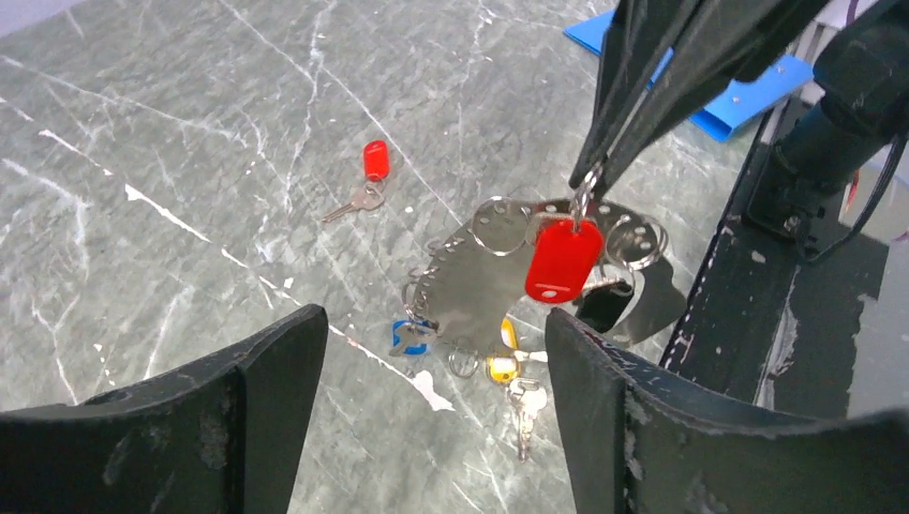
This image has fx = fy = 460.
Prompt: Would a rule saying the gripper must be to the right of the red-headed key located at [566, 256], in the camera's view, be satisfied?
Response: no

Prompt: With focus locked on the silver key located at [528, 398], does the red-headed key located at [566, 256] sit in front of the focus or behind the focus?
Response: in front of the focus

